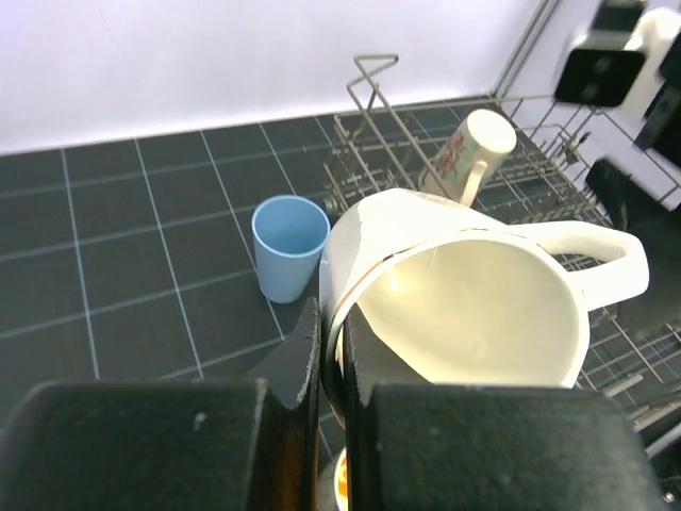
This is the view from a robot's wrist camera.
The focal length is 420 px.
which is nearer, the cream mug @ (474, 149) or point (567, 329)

Point (567, 329) is in front.

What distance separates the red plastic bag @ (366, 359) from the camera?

No red plastic bag in view, so I can't say.

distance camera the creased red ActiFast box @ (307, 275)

I don't see any creased red ActiFast box in this image.

